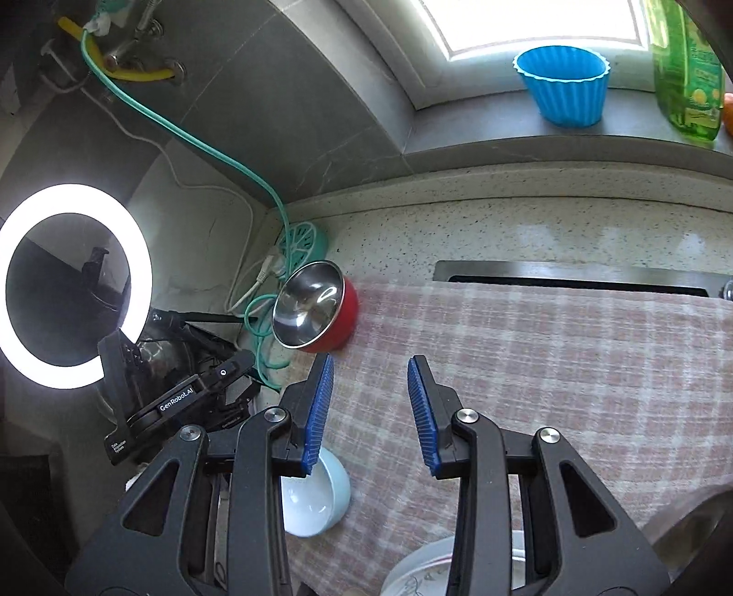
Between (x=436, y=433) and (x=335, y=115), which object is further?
(x=335, y=115)

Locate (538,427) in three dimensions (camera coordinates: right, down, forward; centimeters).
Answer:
(14.1, 11.4, 18.3)

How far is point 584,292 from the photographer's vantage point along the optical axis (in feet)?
0.674

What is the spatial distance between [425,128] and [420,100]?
63 millimetres

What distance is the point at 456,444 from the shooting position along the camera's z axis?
7.1 cm

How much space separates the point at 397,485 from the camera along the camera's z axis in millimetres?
226

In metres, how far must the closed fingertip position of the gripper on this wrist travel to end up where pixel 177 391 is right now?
0.166

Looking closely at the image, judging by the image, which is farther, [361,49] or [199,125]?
[199,125]

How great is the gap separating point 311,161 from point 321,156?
0.076 feet

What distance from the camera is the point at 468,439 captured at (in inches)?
2.75

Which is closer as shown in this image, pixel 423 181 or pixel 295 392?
pixel 295 392

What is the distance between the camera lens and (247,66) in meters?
0.233

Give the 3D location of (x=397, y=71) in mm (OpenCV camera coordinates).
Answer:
(42, -307, 309)

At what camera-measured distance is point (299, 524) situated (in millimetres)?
209

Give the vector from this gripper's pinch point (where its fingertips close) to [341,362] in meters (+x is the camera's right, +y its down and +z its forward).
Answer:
(-0.032, 0.048, 0.194)

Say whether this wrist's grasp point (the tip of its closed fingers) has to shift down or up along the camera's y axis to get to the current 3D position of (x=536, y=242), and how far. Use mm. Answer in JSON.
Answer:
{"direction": "up", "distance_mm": 92}

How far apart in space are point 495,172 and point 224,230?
48.7 cm

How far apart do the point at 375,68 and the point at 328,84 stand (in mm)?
86

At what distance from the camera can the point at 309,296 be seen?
35.6 cm

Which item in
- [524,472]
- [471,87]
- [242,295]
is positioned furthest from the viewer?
[242,295]

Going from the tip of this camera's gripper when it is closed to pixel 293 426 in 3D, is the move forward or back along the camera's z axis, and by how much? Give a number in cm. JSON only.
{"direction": "back", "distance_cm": 5.3}

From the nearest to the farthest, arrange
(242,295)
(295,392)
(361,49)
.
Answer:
(295,392), (361,49), (242,295)

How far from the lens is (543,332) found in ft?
0.706

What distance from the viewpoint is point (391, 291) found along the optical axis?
1.076 feet

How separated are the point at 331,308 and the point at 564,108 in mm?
358

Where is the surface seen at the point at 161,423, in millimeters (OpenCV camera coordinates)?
(-157, 102, 155)

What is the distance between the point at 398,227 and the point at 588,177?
275mm
